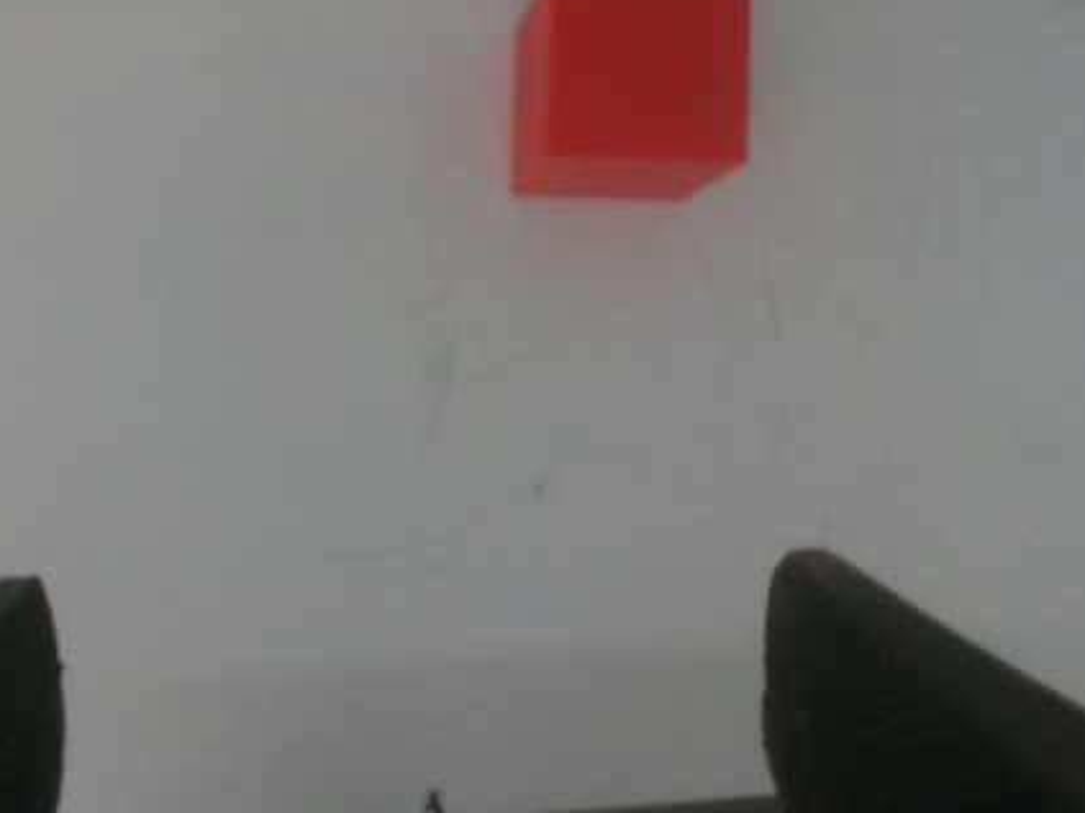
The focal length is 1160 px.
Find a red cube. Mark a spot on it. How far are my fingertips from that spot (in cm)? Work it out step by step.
Where the fingertips would meet: pixel (433, 636), depth ≈ 11.9 cm
Red cube: pixel (632, 39), depth ≈ 27.4 cm
Ahead = object depth - fingertip depth = 27.4 - 11.9 = 15.5 cm
Right of the fingertips ≈ 5.2 cm
Down from the fingertips ≈ -10.4 cm
Straight-line distance = sqrt(ahead^2 + right^2 + down^2) = sqrt(15.5^2 + 5.2^2 + (-10.4)^2) = 19.4 cm
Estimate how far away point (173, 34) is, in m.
0.32
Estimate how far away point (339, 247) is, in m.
0.32
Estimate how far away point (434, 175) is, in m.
0.32
